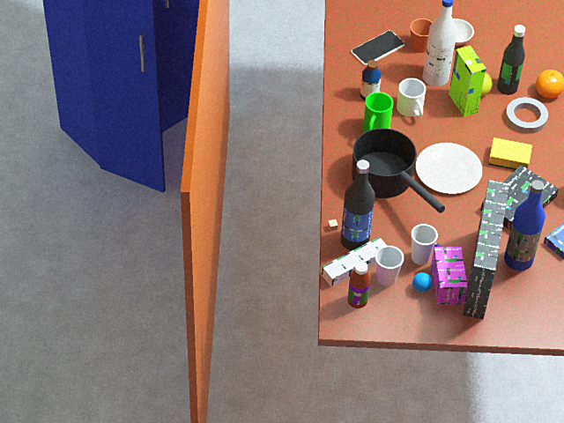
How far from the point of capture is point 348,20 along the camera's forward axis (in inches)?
167.37

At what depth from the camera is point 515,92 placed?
4.08m

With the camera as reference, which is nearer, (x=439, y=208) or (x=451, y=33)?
(x=439, y=208)

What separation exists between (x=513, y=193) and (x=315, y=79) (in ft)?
5.20

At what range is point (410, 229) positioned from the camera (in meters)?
3.76

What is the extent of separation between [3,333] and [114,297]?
14.43 inches

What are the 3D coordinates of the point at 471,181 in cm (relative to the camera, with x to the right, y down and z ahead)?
(51.2, -8.0, 385.5)

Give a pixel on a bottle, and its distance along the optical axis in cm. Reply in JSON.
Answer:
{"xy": [359, 285], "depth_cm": 352.5}

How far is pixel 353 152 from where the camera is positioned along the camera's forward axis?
3.80 metres

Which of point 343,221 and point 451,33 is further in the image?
point 451,33

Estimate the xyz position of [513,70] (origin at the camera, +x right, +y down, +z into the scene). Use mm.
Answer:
(647, -395, 3999)

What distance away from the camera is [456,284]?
355.9cm

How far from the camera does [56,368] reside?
4438 mm

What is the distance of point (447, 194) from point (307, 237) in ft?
3.34

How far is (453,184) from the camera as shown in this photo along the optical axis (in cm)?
385.8

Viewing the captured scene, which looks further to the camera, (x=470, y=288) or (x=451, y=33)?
(x=451, y=33)

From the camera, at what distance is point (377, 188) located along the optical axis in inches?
149.41

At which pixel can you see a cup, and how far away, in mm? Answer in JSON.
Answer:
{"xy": [388, 264], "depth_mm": 3658}

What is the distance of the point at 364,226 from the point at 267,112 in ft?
5.17
